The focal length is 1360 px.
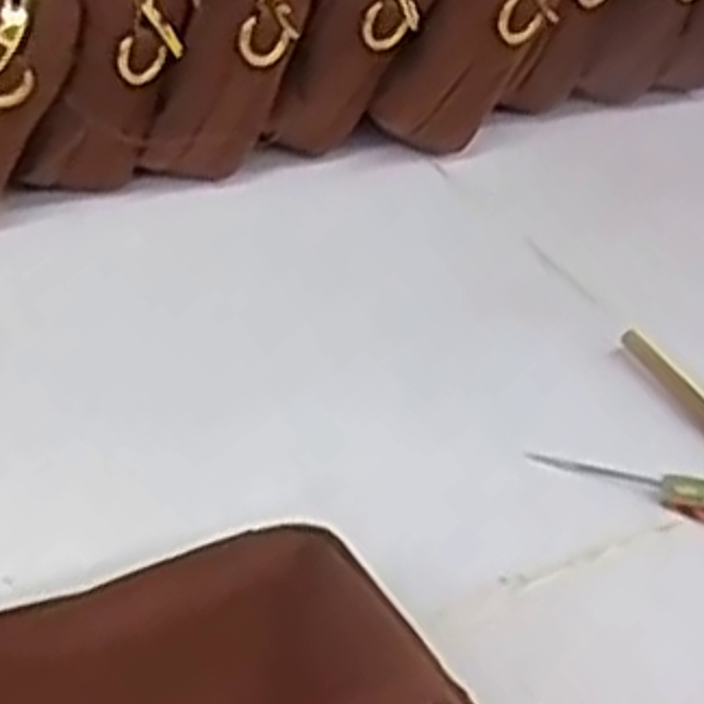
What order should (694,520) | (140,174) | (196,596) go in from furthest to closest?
(140,174), (694,520), (196,596)

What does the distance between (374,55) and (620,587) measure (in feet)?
0.99

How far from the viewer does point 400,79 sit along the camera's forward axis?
2.216 feet

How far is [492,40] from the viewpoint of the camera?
2.137 ft

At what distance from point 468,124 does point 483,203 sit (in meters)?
0.05

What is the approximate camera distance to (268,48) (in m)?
0.61

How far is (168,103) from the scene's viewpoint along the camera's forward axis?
0.62 m

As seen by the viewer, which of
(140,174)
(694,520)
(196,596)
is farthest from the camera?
(140,174)

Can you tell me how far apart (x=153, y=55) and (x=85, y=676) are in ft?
1.09

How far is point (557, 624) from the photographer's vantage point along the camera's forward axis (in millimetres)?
435

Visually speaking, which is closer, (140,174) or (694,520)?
(694,520)

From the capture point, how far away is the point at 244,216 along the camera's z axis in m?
0.65

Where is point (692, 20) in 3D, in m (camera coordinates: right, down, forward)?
(0.184, -0.179, 0.731)

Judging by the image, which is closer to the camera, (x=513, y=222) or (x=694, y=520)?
(x=694, y=520)

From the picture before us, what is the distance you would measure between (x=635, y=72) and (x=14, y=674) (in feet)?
1.71

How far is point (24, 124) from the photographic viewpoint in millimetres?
589

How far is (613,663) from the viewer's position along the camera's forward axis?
0.42 meters

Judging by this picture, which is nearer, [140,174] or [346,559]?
[346,559]

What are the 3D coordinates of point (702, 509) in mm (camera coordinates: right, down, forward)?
(126, 56, 476)

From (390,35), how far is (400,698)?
388 millimetres

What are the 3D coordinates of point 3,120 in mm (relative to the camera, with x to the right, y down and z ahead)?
(-143, -95, 579)

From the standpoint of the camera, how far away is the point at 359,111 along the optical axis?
2.242 ft
